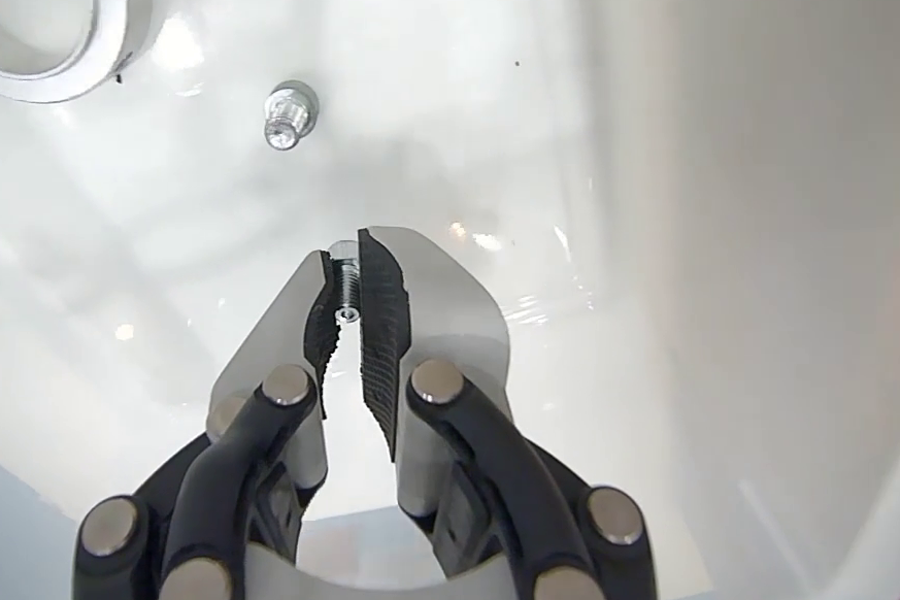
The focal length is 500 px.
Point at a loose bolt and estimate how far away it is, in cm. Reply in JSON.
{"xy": [291, 114], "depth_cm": 11.7}
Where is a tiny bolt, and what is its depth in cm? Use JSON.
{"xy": [350, 290], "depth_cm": 12.4}
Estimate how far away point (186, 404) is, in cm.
19.3
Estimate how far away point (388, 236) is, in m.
0.12
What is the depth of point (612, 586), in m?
0.06
